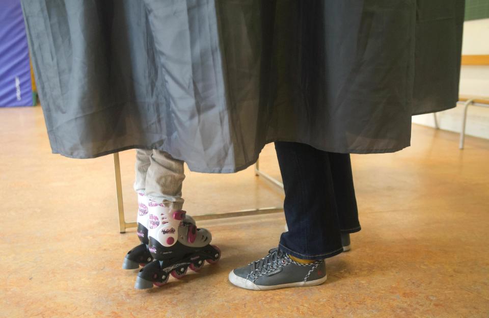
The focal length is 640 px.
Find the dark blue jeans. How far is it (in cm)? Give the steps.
Location: (316, 201)
Edges: (309, 146), (322, 259)
Apparent size = sqrt((322 - 309)^2 + (259 - 146)^2) = 114 px
Real size ≈ 30.2 cm
Distance from the camera = focal length * real size / apparent size = 640 * 30.2 / 114 = 169.5 cm
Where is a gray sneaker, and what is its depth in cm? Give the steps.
Location: (278, 272)
Edges: (229, 275), (325, 270)
Apparent size = sqrt((325 - 229)^2 + (275 - 270)^2) = 96 px
Real size ≈ 26.4 cm
Distance from the camera = focal length * real size / apparent size = 640 * 26.4 / 96 = 176.0 cm
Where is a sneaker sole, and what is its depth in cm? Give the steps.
Location: (256, 287)
Edges: (229, 281), (325, 281)
Apparent size = 325 - 229 = 96 px
Real size ≈ 26.3 cm
Distance from the camera = focal length * real size / apparent size = 640 * 26.3 / 96 = 175.3 cm
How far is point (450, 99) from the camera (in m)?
1.66
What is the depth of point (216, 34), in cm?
132.4
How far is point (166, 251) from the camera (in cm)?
177.5
